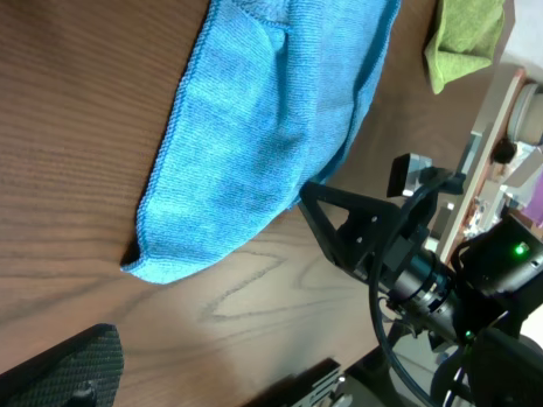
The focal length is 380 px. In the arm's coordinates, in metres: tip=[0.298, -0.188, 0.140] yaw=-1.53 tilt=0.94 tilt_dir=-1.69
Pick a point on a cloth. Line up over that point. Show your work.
Cloth: at (277, 88)
Where the gripper would land: (18, 171)
Gap right in the image ≈ 0.171 m
Gap up in the image ≈ 0.002 m
Image right, in the arm's axes = (cos(yaw), sin(yaw)) = (cos(-1.53), sin(-1.53)) = (0.041, -0.999)
Image up, in the arm's axes = (-sin(yaw), cos(yaw)) = (0.999, 0.041)
Move = gap right × image right + gap up × image up = 0.171 × (0.041, -0.999) + 0.002 × (0.999, 0.041) = (0.009, -0.171) m
Target = tip + move = (0.298, -0.188) + (0.009, -0.171) = (0.307, -0.359) m
Length of the move = √(0.009² + (-0.171)²) = 0.171 m
Lined up to begin with (within 0.02 m)? 0.171 ≥ 0.02, so no
